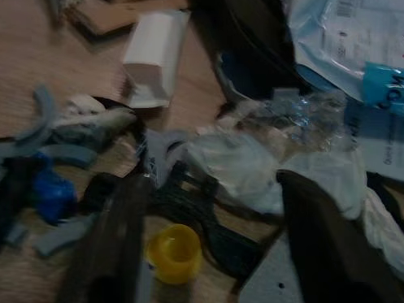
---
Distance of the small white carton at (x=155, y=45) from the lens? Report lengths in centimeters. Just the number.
24.9
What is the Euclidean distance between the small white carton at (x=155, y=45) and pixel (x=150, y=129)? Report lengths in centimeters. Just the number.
7.5
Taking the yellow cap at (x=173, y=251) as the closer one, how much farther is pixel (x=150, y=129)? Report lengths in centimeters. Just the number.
3.6
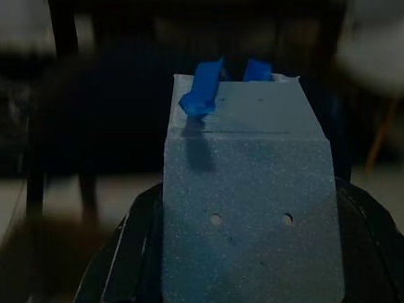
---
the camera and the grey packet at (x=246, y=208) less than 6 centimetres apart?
no
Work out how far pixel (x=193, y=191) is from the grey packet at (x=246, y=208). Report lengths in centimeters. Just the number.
1.3
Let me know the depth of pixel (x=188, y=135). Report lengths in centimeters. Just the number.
9.5
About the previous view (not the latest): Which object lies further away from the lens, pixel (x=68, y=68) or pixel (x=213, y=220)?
pixel (x=68, y=68)
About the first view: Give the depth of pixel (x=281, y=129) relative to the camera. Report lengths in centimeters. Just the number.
22.8
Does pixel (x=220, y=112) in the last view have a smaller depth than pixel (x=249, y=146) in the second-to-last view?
yes
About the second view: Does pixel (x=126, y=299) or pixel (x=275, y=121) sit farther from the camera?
pixel (x=275, y=121)
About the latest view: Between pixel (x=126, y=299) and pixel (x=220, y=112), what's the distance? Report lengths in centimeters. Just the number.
5.6
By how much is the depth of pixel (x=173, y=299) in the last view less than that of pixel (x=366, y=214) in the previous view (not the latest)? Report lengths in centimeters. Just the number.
13.3
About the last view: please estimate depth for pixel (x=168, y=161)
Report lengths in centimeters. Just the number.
9.4
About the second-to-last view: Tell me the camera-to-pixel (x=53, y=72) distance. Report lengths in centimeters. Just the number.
24.6
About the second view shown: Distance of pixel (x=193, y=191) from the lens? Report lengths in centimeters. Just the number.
9.3
